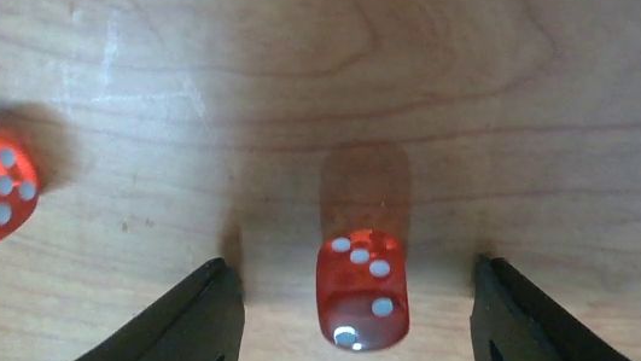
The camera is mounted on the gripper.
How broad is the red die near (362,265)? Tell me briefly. 0.016 metres, roughly.
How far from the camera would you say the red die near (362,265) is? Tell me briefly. That's 0.084 metres.
